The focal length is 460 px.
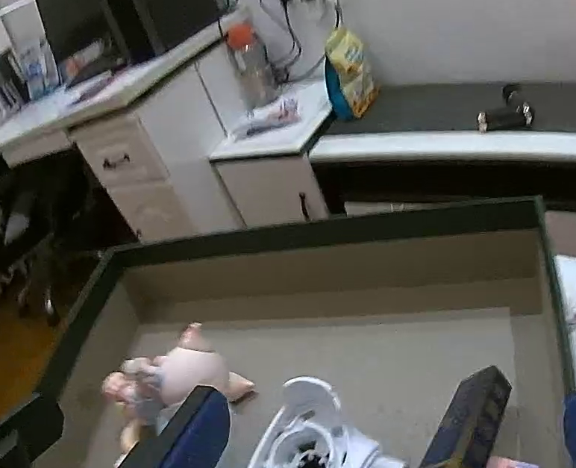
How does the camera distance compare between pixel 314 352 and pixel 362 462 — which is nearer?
pixel 362 462

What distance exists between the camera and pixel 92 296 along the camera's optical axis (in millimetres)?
292

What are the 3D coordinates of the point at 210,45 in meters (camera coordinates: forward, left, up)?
(1.219, 0.240, 0.526)

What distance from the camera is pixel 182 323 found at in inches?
12.19

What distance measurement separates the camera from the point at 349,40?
1149 millimetres

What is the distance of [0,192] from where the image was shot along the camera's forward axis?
1590mm

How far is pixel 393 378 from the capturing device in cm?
21.7

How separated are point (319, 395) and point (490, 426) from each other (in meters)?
0.067

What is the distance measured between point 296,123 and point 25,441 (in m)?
1.109

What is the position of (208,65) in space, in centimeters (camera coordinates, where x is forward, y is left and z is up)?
(121.4, 23.7, 46.4)

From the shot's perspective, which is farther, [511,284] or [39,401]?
[511,284]

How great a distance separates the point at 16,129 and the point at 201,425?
177.2 cm

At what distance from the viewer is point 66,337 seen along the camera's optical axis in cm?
26.6

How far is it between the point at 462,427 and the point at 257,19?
4.491 feet

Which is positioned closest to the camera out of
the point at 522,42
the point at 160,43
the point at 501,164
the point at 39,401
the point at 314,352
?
the point at 39,401

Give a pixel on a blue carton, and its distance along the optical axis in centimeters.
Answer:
(465, 445), 13.8 centimeters

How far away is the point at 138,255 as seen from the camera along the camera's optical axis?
30.9cm

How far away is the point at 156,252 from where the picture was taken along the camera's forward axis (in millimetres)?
303
